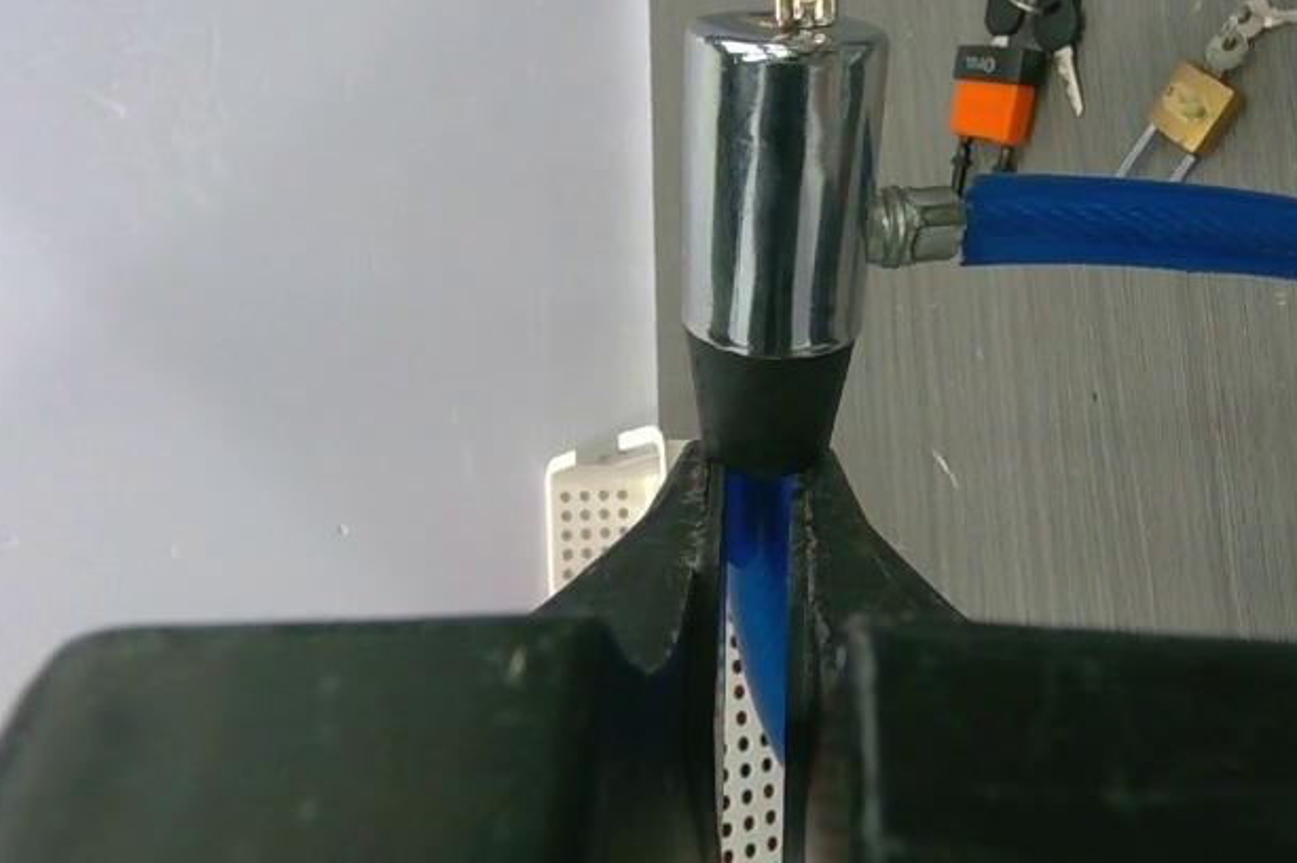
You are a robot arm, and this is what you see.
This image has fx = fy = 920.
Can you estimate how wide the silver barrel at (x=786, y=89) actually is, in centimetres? 2.3
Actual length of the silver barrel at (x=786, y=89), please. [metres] 0.039
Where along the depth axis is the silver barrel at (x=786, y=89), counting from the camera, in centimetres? 10.5
